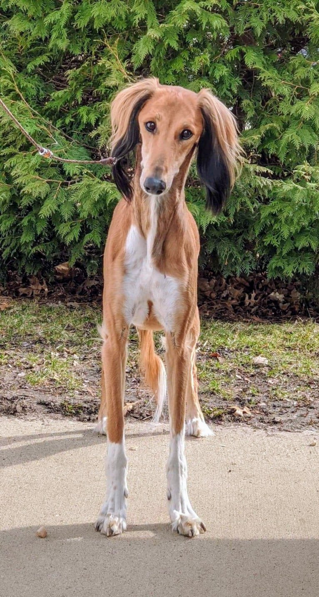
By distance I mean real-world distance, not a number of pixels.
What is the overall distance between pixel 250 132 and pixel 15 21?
2.28 m

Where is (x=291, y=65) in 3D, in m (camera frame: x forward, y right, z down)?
(5.72, 1.14, -2.01)

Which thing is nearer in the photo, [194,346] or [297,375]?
[194,346]

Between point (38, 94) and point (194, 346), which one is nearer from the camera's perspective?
point (194, 346)

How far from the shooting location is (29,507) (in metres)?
2.86

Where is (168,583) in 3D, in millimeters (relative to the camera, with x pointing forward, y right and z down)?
(2338, 32, 1005)

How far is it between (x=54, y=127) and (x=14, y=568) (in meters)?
4.39

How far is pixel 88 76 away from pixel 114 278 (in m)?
3.63

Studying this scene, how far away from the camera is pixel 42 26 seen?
5844 millimetres

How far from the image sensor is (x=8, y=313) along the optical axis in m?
6.02

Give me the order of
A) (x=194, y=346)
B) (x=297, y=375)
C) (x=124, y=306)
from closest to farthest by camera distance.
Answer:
(x=124, y=306) → (x=194, y=346) → (x=297, y=375)

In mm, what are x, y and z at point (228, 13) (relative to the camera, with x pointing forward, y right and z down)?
(5621, 586, -2421)

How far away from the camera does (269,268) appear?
593 centimetres

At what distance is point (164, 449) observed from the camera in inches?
138

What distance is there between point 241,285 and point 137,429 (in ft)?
9.69

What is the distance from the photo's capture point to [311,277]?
620cm

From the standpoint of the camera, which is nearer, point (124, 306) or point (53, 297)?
point (124, 306)

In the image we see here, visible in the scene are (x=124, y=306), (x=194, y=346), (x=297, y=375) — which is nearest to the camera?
(x=124, y=306)

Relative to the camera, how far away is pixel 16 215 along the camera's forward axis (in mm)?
6215

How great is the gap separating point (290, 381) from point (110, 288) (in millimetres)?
2218

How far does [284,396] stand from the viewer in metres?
4.37

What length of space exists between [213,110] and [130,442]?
1.82 m

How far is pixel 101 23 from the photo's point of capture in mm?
5613
